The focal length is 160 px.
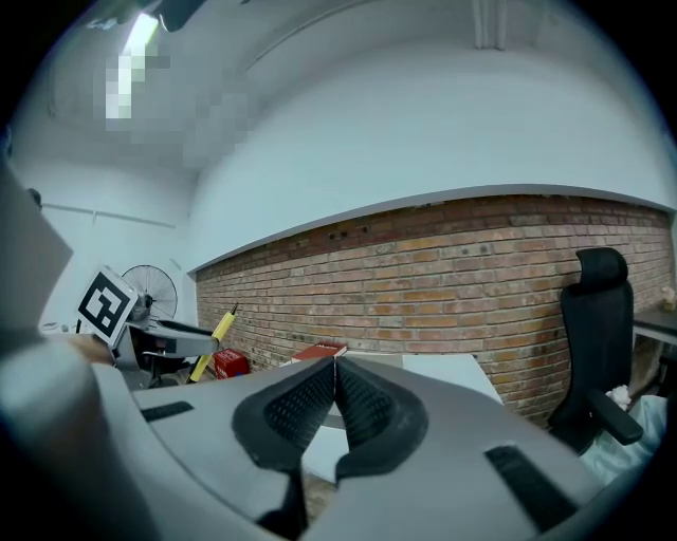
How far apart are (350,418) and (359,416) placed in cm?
1.3

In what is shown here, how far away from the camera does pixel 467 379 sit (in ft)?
1.226

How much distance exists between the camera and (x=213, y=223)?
1.292 m

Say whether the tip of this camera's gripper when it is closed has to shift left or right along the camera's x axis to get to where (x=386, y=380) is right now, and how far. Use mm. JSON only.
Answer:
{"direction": "right", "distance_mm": 31}

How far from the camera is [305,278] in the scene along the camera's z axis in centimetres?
93.1

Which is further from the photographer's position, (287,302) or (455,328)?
(287,302)

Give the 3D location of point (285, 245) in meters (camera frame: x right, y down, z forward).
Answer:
(-0.360, -0.177, 1.020)

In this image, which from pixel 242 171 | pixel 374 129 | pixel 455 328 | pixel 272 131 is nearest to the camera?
pixel 455 328

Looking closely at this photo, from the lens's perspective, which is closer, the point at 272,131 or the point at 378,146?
the point at 378,146

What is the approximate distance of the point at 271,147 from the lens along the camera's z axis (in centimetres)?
95.3

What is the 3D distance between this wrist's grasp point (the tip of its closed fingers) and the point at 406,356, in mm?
691

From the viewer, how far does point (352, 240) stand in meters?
0.811

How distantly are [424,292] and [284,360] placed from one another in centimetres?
96.3

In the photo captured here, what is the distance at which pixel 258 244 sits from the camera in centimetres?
103.3

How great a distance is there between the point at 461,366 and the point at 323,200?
3.030 feet

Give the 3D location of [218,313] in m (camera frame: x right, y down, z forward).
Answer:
(-1.280, 0.434, 1.432)

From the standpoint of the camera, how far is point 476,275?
0.549 m

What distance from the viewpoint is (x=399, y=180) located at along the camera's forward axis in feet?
1.904

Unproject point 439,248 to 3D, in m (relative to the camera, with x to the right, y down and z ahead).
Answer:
(0.435, -0.102, 0.626)

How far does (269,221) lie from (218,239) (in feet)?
2.357

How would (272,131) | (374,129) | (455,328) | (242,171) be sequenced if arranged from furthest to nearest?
(242,171)
(272,131)
(374,129)
(455,328)

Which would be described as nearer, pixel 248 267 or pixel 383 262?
pixel 383 262

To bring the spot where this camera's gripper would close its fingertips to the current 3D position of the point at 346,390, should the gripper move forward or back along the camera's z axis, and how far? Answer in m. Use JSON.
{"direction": "back", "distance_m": 0.018}

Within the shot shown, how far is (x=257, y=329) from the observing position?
1108 mm

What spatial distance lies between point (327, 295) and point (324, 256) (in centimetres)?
21.7

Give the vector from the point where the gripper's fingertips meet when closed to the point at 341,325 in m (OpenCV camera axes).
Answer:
(0.016, 0.227, 0.702)

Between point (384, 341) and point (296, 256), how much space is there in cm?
69.4
